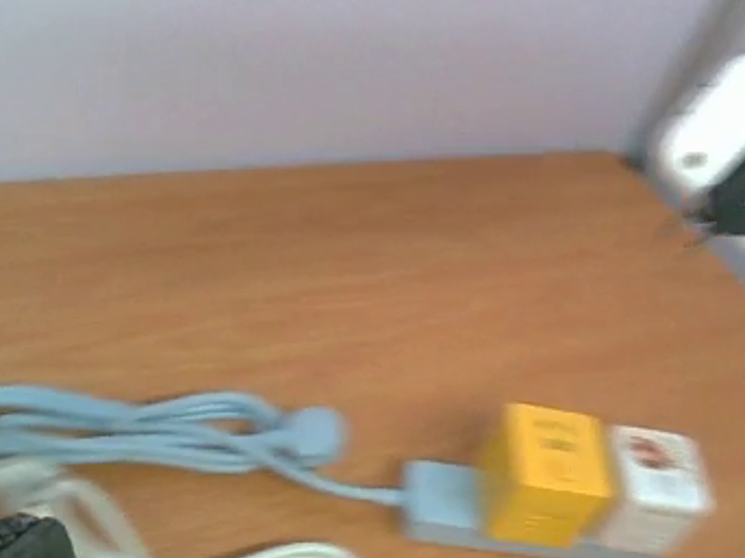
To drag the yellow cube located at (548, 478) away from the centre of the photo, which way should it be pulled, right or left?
right
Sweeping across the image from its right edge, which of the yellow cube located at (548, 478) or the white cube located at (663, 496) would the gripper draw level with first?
the white cube
